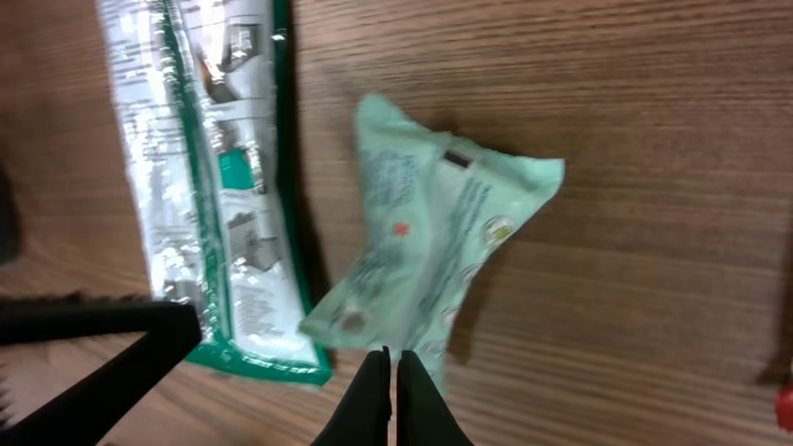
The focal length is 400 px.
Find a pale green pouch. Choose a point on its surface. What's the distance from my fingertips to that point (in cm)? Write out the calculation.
Where the fingertips would meet: pixel (391, 369), depth ≈ 9.5 cm
Pale green pouch: pixel (452, 192), depth ≈ 14.4 cm
Forward = object depth − fingertip depth = 14.4 − 9.5 = 4.9 cm
Right of the fingertips ≈ 2.2 cm
Down from the fingertips ≈ -4.5 cm
Straight-line distance = √(forward² + right² + down²) = √(4.9² + 2.2² + (-4.5)²) = 7.0 cm
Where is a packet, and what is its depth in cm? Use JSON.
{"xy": [196, 51], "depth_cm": 21.2}
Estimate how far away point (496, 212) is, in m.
0.140
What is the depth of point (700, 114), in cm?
13.6
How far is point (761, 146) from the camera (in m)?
0.131
